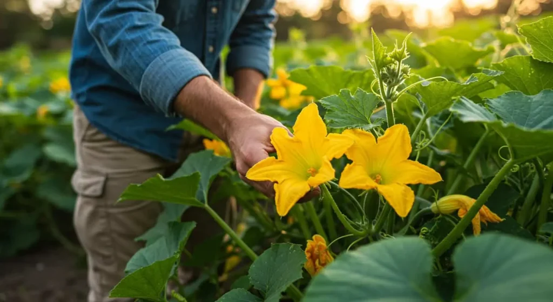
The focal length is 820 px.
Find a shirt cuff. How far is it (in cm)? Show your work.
Position in the image: (169, 78)
Endpoints: (146, 102), (193, 54)
Apparent size = √((193 − 146)² + (102 − 54)²) = 67 px
True size ≈ 13.1 cm
Depth = focal length × true size ÷ apparent size = 820 × 13.1 ÷ 67 = 160.3 cm
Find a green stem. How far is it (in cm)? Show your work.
Position in the image: (473, 210)
Endpoints: (436, 256), (512, 160)
Apparent size = √((512 − 436)² + (256 − 160)²) = 122 px
True size ≈ 19.3 cm
Depth = focal length × true size ÷ apparent size = 820 × 19.3 ÷ 122 = 129.7 cm
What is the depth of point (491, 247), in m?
1.04
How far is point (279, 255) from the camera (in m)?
1.39
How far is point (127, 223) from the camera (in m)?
2.12
